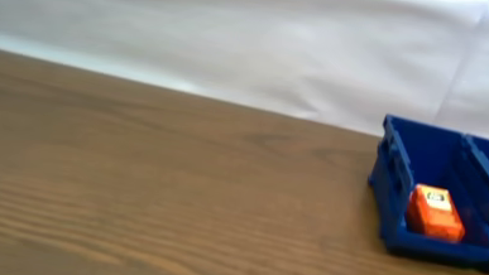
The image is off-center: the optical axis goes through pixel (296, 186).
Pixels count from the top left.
- How many metres is the orange candy from the camera along each axis? The axes are x right, y down, z forward; give signed x, y, z.
= (0.134, 0.024, 0.391)
